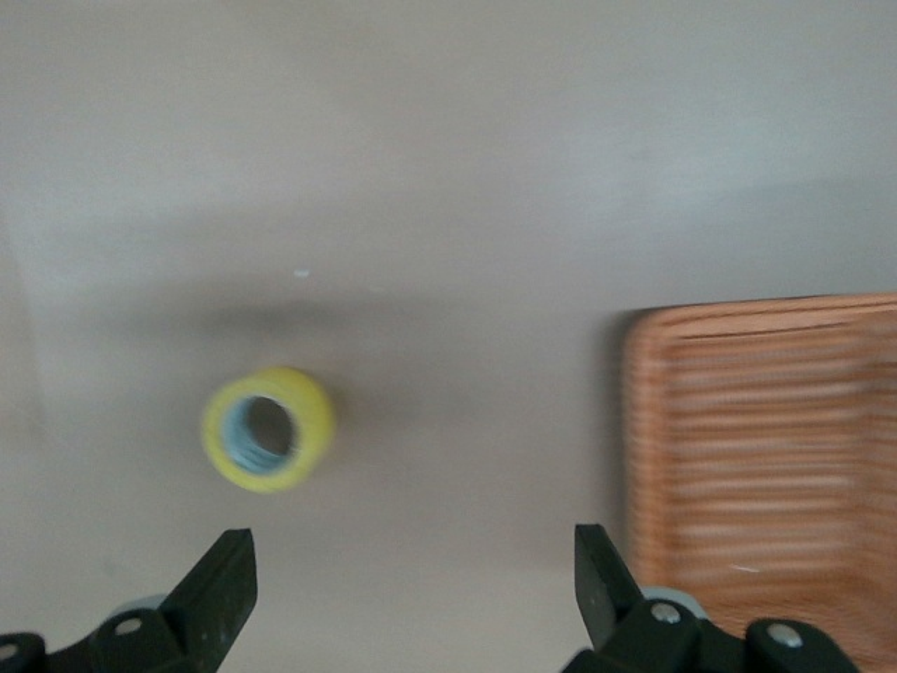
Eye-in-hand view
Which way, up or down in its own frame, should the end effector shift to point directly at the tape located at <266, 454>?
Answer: Move the gripper down.
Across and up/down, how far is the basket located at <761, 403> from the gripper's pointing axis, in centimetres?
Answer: Move 29.4 centimetres right and 3.6 centimetres down.
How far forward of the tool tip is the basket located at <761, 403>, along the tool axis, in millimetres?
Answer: Estimated 319 millimetres.
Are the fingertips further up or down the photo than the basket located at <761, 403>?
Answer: The fingertips are further down in the photo.
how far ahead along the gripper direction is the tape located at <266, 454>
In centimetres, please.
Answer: It's 35.9 centimetres.
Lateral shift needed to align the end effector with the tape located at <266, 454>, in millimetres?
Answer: Approximately 167 millimetres left.
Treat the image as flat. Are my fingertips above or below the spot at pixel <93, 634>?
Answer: The fingertips appear above the spot at pixel <93, 634> in the image.
